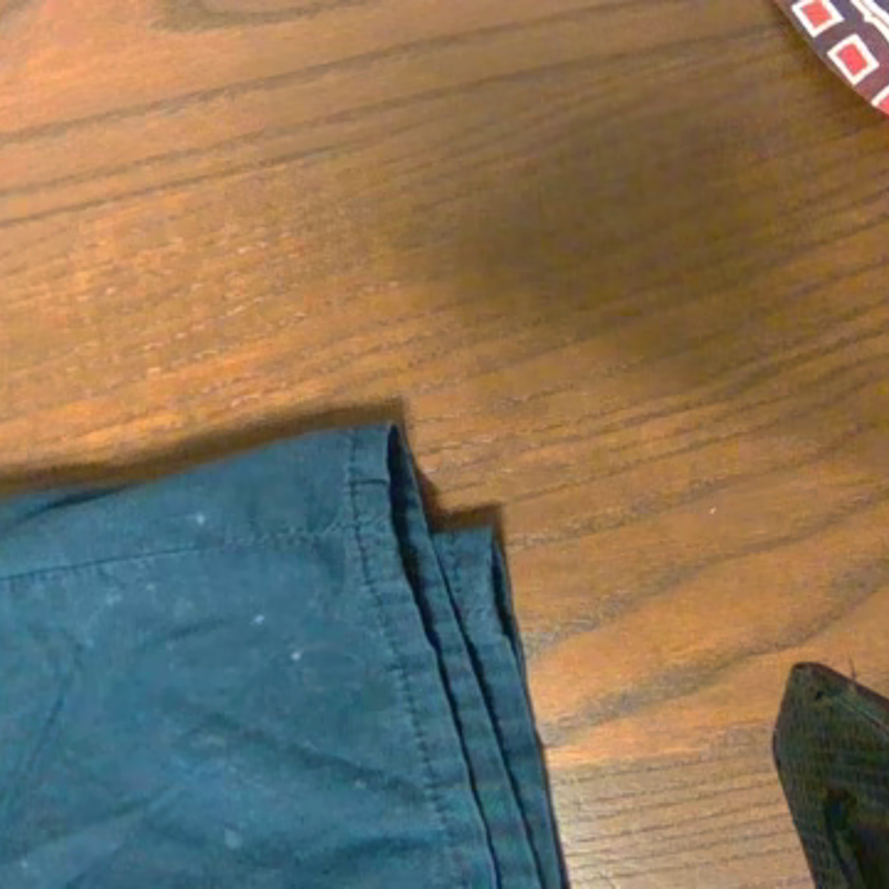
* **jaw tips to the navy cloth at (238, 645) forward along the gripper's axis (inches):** 5
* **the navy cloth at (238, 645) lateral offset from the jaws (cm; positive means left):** 4
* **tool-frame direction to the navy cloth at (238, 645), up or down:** down
